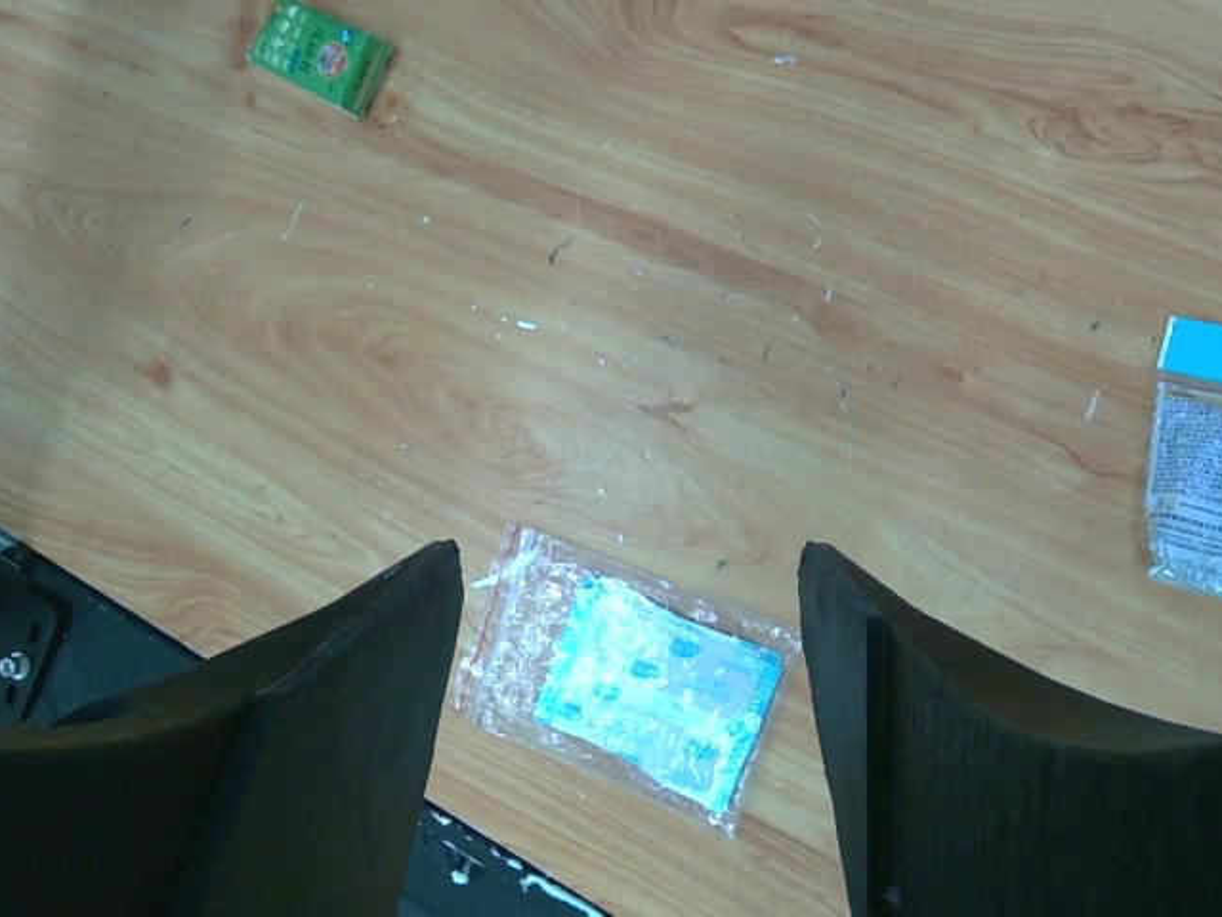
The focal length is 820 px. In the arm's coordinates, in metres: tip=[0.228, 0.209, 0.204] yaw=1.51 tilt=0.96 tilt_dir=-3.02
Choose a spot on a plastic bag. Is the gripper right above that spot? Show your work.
Plastic bag: pixel (619, 673)
Spot straight below the gripper: (761, 534)
Error right in the picture: about -0.059 m
Error up in the picture: about -0.058 m
Picture right, in the arm's axes = (cos(yaw), sin(yaw)) = (cos(1.51), sin(1.51)) = (0.061, 0.998)
Picture up, in the arm's axes = (-sin(yaw), cos(yaw)) = (-0.998, 0.061)
Move = error right * picture right + error up * picture up = -0.059 * (0.061, 0.998) + (-0.058) * (-0.998, 0.061) = (0.054, -0.062) m
Target = tip + move = (0.228, 0.209) + (0.054, -0.062) = (0.282, 0.147) m
Length of the move = sqrt(0.054^2 + (-0.062)^2) = 0.082 m
Lined up (within 0.02 m)? 0.082 >= 0.02, so no
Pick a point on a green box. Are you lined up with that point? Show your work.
Green box: pixel (312, 48)
Spot straight below the gripper: (761, 534)
Error right in the picture: about -0.195 m
Error up in the picture: about 0.214 m
Picture right, in the arm's axes = (cos(yaw), sin(yaw)) = (cos(1.51), sin(1.51)) = (0.061, 0.998)
Picture up, in the arm's axes = (-sin(yaw), cos(yaw)) = (-0.998, 0.061)
Move = error right * picture right + error up * picture up = -0.195 * (0.061, 0.998) + 0.214 * (-0.998, 0.061) = (-0.225, -0.182) m
Target = tip + move = (0.228, 0.209) + (-0.225, -0.182) = (0.003, 0.027) m
Length of the move = sqrt((-0.225)^2 + (-0.182)^2) = 0.289 m
Lined up (within 0.02 m)? 0.289 >= 0.02, so no
